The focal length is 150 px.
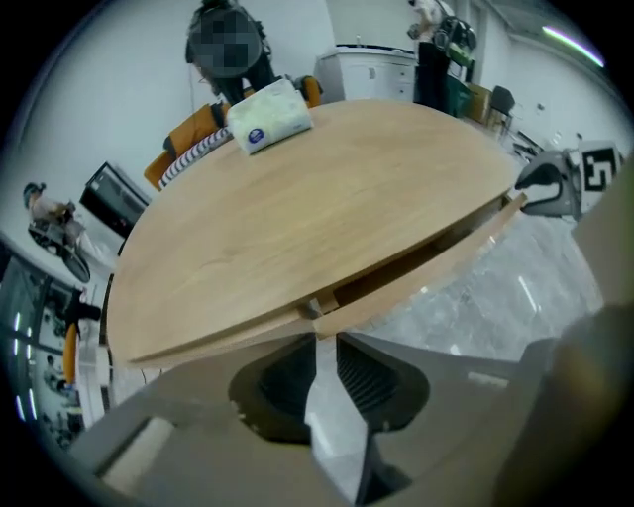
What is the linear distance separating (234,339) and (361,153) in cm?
23.8

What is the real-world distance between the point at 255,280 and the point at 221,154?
357 millimetres

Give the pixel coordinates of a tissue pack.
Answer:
[269,117]

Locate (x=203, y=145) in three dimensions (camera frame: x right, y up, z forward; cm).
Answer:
(-96.6, 93.3, 86.8)

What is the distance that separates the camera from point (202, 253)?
0.128 metres

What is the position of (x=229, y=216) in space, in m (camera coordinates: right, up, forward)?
(-0.100, 0.045, 0.146)

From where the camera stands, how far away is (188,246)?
0.459ft

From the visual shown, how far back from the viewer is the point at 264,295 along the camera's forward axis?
0.097 meters

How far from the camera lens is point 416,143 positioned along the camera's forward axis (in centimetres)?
15.6

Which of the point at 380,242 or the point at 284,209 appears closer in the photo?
the point at 380,242

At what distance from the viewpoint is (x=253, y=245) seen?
11.9 cm

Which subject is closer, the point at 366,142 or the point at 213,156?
the point at 366,142

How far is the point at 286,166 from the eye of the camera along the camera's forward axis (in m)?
0.169

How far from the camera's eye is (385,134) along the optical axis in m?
0.177

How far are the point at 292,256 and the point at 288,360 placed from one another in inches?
2.64

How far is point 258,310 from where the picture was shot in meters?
0.093

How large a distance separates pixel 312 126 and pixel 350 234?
26.0cm

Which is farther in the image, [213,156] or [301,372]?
[213,156]
